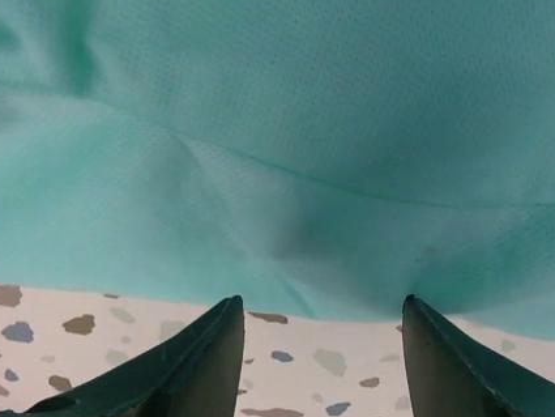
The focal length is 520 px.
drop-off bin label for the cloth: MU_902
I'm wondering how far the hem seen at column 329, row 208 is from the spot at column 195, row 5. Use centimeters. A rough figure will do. 6
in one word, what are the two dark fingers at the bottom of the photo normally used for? gripping
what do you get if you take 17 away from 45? 45 minus 17 is 28.
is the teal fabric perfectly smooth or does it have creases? the teal fabric has some soft creases in it.
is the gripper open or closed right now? it's open
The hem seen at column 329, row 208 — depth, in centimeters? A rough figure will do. 15
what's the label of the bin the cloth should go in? MU_902
